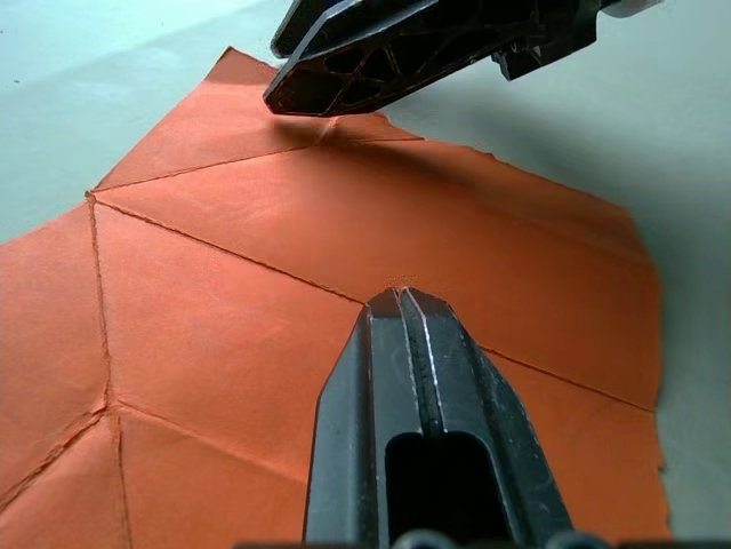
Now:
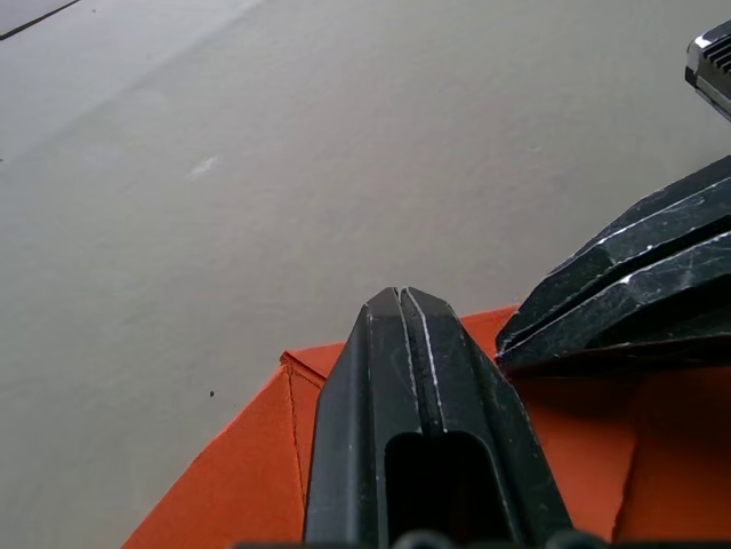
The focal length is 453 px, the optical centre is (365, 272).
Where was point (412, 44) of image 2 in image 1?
hidden
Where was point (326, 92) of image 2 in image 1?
hidden
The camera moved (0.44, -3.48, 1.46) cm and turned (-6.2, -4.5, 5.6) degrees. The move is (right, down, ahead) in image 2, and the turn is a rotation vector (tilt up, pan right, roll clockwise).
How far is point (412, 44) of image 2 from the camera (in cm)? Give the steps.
Match in image 1: hidden, so can't triangulate
Depth by eye ≈ 16.5 cm
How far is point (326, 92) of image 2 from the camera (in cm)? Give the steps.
Match in image 1: hidden, so can't triangulate
Depth by eye ≈ 14.6 cm
